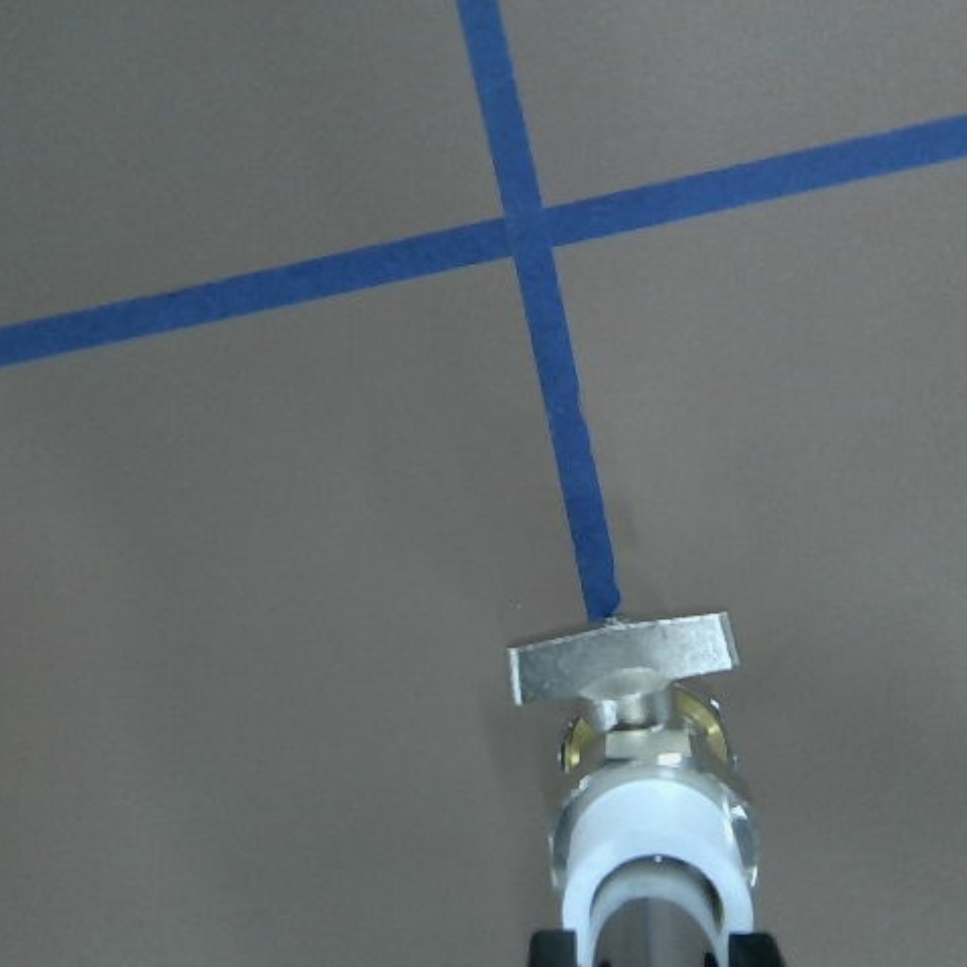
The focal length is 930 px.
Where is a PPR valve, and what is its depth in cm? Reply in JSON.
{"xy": [655, 824], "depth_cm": 17.3}
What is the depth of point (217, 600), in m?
0.257
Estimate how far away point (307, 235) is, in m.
0.240
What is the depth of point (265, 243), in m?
0.241
